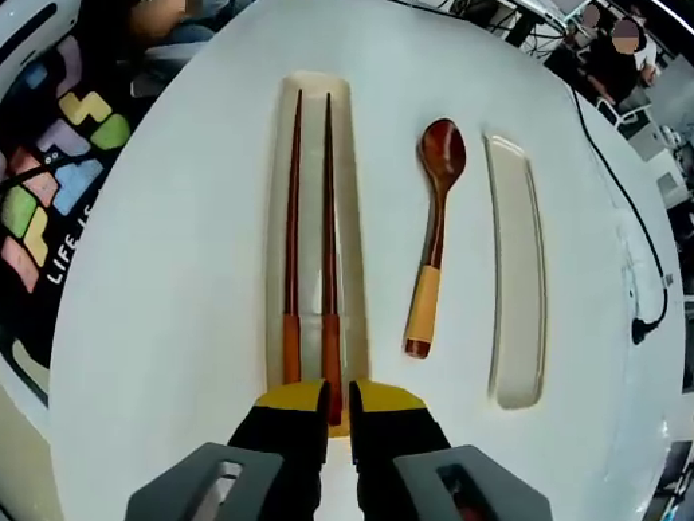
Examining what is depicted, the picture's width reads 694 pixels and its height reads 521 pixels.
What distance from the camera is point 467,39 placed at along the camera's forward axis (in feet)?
1.03

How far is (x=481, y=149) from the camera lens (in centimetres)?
22.4

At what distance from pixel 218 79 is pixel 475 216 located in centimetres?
24.4

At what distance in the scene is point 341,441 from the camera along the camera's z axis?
135 mm

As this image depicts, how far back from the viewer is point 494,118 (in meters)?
0.25

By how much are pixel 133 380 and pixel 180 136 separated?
6.66 inches

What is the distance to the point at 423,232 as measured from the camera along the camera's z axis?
18.2 cm

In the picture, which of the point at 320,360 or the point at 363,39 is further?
the point at 363,39

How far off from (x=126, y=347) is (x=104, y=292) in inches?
1.52

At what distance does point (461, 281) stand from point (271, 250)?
0.12 metres

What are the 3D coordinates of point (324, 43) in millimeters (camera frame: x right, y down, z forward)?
(-23, -226, 231)

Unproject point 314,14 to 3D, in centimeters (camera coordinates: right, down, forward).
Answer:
(-3.9, -30.9, 25.4)

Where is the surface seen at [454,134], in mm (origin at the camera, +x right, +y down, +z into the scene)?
(85, -98, 196)

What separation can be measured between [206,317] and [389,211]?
13.0 centimetres

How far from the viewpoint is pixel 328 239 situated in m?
0.17

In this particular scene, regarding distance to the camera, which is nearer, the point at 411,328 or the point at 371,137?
the point at 411,328

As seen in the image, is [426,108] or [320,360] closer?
[320,360]

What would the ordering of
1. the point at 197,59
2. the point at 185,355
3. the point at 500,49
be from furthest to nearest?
1. the point at 500,49
2. the point at 197,59
3. the point at 185,355

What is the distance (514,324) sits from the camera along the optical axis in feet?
0.58

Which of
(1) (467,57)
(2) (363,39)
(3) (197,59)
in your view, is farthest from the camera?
(1) (467,57)

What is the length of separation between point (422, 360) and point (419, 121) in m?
0.19

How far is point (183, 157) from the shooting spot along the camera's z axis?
164 millimetres

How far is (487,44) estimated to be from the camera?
1.085 feet
